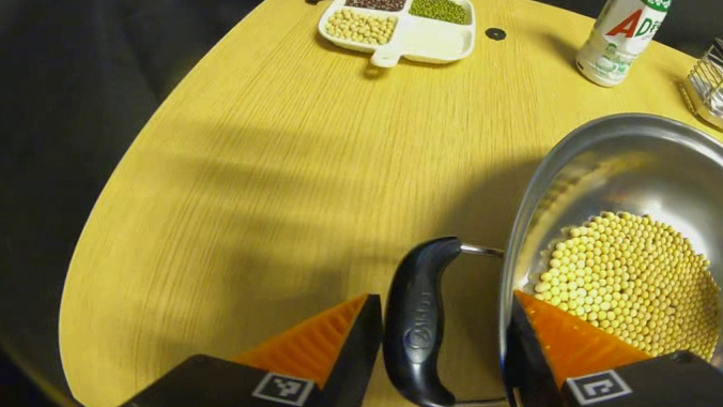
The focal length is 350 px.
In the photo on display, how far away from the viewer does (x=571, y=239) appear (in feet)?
0.618

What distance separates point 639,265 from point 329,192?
0.220m

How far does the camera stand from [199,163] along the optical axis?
226 mm

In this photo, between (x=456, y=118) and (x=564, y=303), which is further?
(x=456, y=118)

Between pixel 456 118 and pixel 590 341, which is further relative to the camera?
pixel 456 118

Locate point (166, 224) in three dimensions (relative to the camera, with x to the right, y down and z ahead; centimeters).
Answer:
(-13.1, 2.2, 20.3)

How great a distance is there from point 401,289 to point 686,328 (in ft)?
0.713

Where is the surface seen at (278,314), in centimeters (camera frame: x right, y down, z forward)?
(-4.8, 7.1, 18.1)

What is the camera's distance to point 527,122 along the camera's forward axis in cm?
25.9

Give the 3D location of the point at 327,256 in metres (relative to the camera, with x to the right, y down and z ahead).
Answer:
(-0.020, 0.035, 0.199)

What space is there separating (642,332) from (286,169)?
0.265 meters

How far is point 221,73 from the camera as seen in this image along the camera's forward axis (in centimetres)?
27.3

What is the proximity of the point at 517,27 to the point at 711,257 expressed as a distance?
37.9cm

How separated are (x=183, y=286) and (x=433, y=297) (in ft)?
0.496

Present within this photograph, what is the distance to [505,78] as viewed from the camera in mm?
288

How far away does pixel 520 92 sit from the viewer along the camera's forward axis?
278 millimetres

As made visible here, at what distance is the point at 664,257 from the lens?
0.582 feet

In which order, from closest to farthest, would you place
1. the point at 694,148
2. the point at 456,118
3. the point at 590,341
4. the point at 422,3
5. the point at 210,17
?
the point at 590,341
the point at 694,148
the point at 456,118
the point at 422,3
the point at 210,17

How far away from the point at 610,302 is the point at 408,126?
20.3cm

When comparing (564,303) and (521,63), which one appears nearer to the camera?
(564,303)

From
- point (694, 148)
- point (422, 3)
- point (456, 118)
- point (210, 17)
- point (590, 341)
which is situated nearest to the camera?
point (590, 341)

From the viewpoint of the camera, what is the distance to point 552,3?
0.441 meters

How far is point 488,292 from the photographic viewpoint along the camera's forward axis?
0.610 ft
